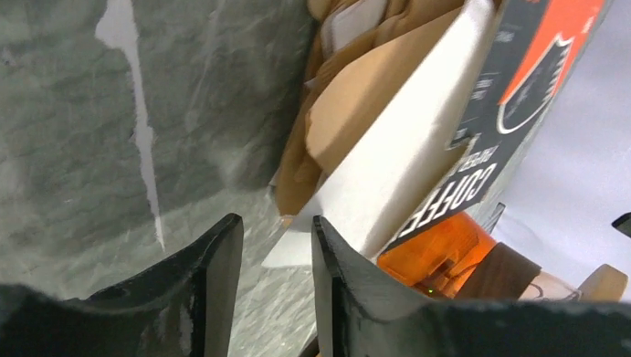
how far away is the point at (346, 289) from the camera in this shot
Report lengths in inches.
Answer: 3.2 in or so.
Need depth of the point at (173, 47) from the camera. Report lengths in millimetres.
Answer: It's about 110 mm away.
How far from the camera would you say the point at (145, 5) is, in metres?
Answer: 0.098 m from the camera.
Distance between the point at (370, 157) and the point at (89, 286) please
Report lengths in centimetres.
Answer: Straight line: 10.8 cm.
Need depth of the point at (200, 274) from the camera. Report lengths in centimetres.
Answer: Depth: 8.7 cm.
